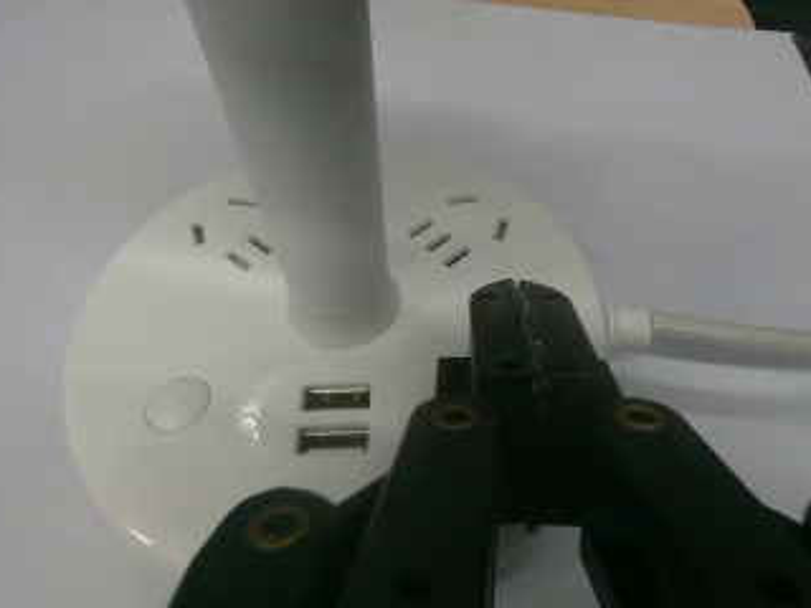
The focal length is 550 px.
What does the round button at pixel 176,406 measure across? Roughly is fine. Don't use digits. Answer: thirteen millimetres
